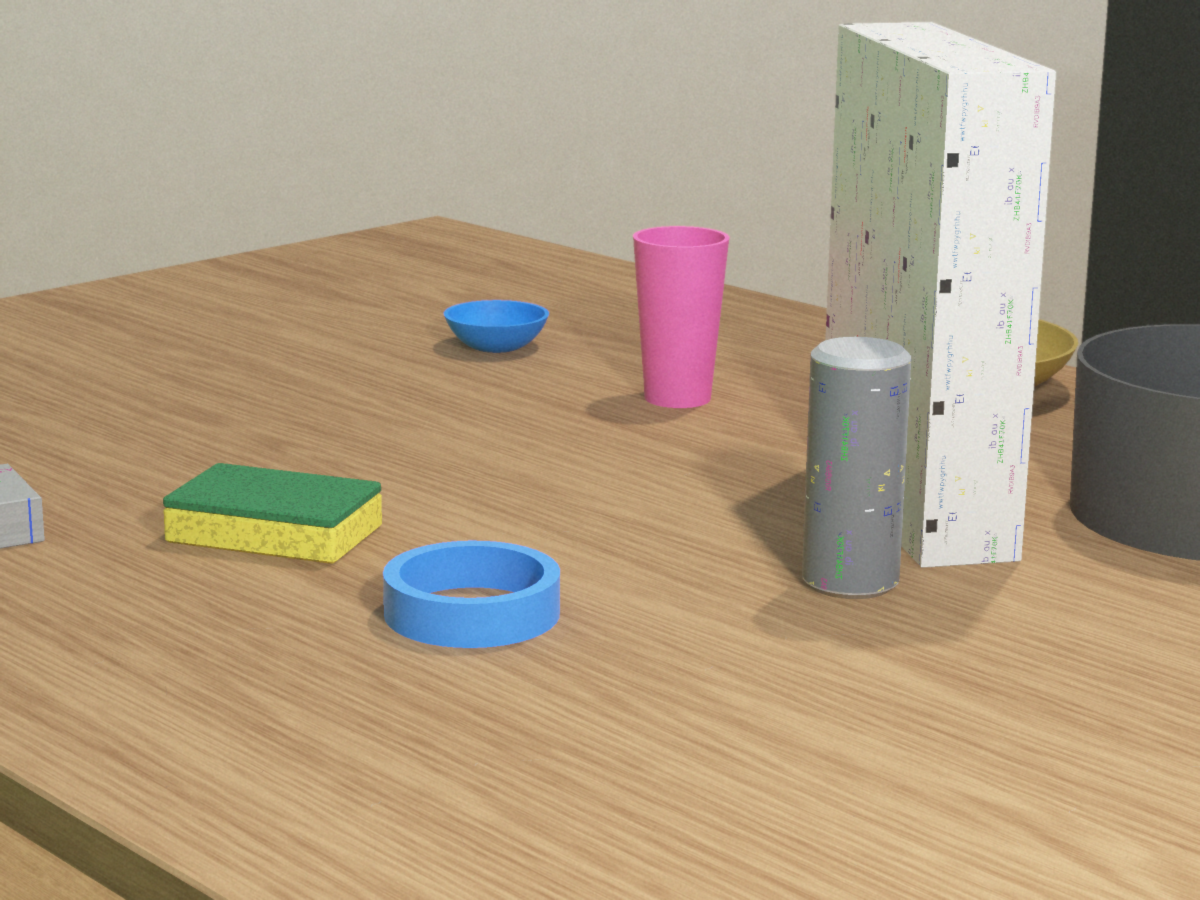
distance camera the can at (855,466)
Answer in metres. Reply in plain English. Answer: Roughly 1.22 m from the viewpoint.
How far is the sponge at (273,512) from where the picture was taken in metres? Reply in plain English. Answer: 1.29 m from the camera.
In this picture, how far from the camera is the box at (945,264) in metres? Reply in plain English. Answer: That's 1.24 m.
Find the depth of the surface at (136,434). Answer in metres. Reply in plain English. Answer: 1.51 m from the camera.
